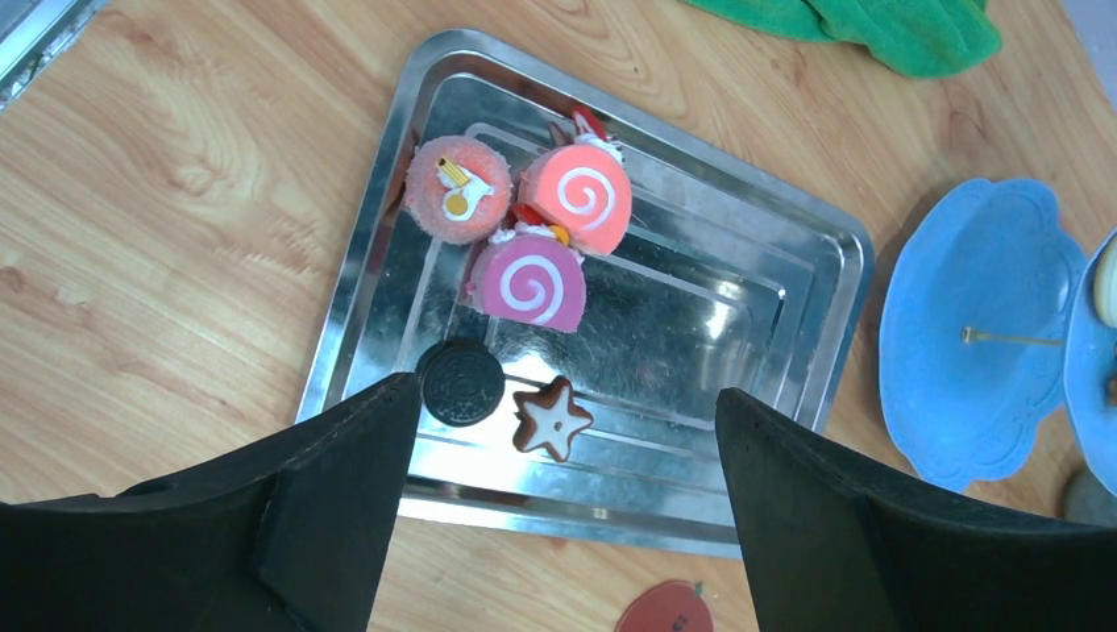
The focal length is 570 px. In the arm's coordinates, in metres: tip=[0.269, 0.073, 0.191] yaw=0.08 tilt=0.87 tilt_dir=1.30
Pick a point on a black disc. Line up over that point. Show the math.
Black disc: pixel (463, 374)
Spot straight below the gripper: (446, 329)
Offset right in the picture: about 0.007 m
Offset up in the picture: about -0.025 m
Picture right, in the arm's axes = (cos(yaw), sin(yaw)) = (cos(0.08), sin(0.08)) = (0.997, 0.080)
Picture up, in the arm's axes = (-sin(yaw), cos(yaw)) = (-0.080, 0.997)
Move = offset right * picture right + offset up * picture up = 0.007 * (0.997, 0.080) + (-0.025) * (-0.080, 0.997) = (0.009, -0.024) m
New position = tip + move = (0.269, 0.073) + (0.009, -0.024) = (0.278, 0.049) m
Length of the move = sqrt(0.009^2 + (-0.024)^2) = 0.026 m
Lined up before the move (within 0.02 m)? 0.026 >= 0.02, so no
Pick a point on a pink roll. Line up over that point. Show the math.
Pink roll: pixel (524, 279)
Spot straight below the gripper: (446, 329)
Offset right in the picture: about 0.033 m
Offset up in the picture: about 0.028 m
Picture right, in the arm's axes = (cos(yaw), sin(yaw)) = (cos(0.08), sin(0.08)) = (0.997, 0.080)
Picture up, in the arm's axes = (-sin(yaw), cos(yaw)) = (-0.080, 0.997)
Move = offset right * picture right + offset up * picture up = 0.033 * (0.997, 0.080) + 0.028 * (-0.080, 0.997) = (0.031, 0.031) m
New position = tip + move = (0.269, 0.073) + (0.031, 0.031) = (0.300, 0.104) m
Length of the move = sqrt(0.031^2 + 0.031^2) = 0.044 m
Lined up before the move (within 0.02 m)? 0.044 >= 0.02, so no
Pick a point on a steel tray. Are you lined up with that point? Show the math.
Steel tray: pixel (727, 289)
Spot straight below the gripper: (446, 329)
Offset right in the picture: about 0.188 m
Offset up in the picture: about 0.024 m
Picture right, in the arm's axes = (cos(yaw), sin(yaw)) = (cos(0.08), sin(0.08)) = (0.997, 0.080)
Picture up, in the arm's axes = (-sin(yaw), cos(yaw)) = (-0.080, 0.997)
Move = offset right * picture right + offset up * picture up = 0.188 * (0.997, 0.080) + 0.024 * (-0.080, 0.997) = (0.186, 0.039) m
New position = tip + move = (0.269, 0.073) + (0.186, 0.039) = (0.455, 0.112) m
Length of the move = sqrt(0.186^2 + 0.039^2) = 0.190 m
Lined up (within 0.02 m)? 0.190 >= 0.02, so no
